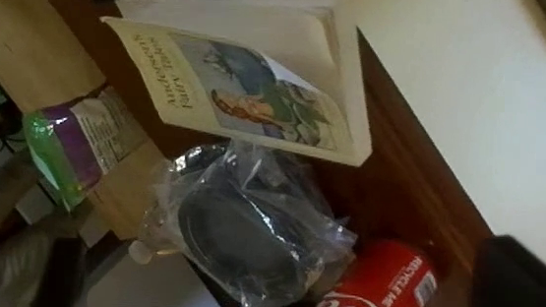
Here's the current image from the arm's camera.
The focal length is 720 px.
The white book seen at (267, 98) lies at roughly 534mm from the camera.
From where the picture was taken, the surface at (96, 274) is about 2710mm away.
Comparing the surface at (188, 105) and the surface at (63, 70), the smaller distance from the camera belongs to the surface at (188, 105).
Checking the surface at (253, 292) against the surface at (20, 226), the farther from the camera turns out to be the surface at (20, 226).
